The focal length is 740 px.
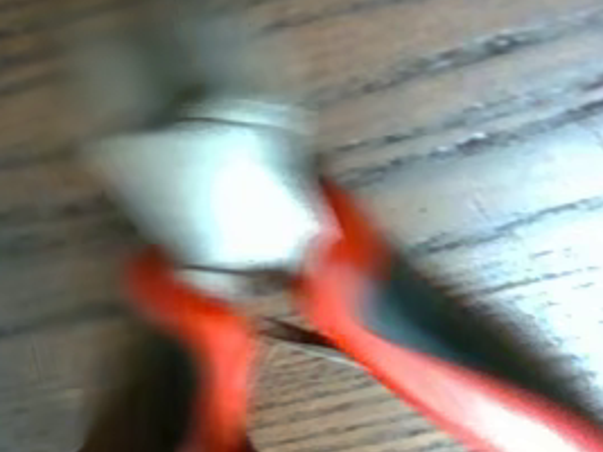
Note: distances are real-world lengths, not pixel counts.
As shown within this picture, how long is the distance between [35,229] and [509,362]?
0.06 m

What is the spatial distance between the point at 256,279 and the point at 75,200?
0.074 ft

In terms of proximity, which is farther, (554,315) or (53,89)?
(554,315)

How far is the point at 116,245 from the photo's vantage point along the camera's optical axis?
0.08 m

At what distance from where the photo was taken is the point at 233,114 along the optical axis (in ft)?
0.25

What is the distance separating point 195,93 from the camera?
74mm

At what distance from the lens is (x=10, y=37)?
69 millimetres

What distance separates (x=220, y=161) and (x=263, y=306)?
0.02m

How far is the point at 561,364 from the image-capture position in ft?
0.32

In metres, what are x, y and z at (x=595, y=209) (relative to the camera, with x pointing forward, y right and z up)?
(0.087, 0.031, 0.002)

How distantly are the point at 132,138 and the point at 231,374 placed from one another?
0.03 m

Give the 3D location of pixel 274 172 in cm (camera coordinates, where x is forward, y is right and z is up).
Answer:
(7.9, -0.3, 0.6)

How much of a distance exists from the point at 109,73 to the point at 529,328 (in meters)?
0.06

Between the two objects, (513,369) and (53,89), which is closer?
(53,89)

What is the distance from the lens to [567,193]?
8.6cm

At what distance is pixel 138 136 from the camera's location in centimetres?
7.5

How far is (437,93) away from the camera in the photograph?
0.08 meters

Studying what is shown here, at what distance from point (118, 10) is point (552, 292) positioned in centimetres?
5.9

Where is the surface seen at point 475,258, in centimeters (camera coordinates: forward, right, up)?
(8.8, 1.9, -0.4)

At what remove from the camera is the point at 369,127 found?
7.9cm
